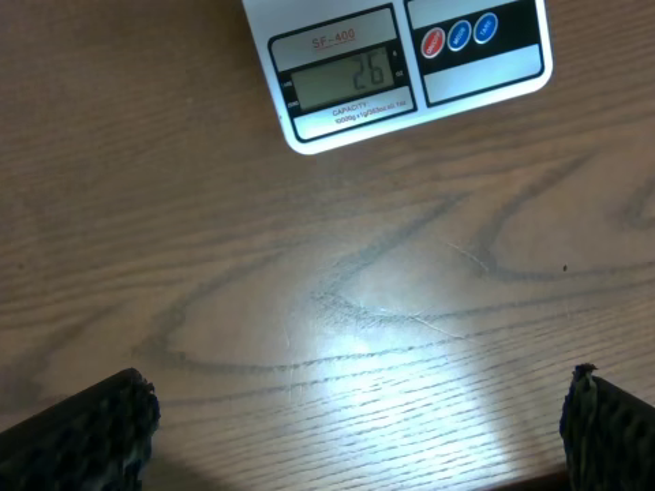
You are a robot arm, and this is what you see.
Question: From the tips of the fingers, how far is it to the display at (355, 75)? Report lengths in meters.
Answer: About 0.186 m

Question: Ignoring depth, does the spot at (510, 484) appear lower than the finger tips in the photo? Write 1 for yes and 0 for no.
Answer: 1

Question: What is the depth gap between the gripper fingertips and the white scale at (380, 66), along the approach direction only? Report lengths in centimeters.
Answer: About 18.1 cm

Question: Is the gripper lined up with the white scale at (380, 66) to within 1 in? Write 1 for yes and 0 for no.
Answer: 0

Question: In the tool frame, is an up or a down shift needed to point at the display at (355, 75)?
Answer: Up

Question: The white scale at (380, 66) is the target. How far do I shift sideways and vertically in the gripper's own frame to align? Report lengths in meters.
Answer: Right 0.009 m, up 0.055 m

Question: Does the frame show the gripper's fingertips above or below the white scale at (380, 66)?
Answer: Below

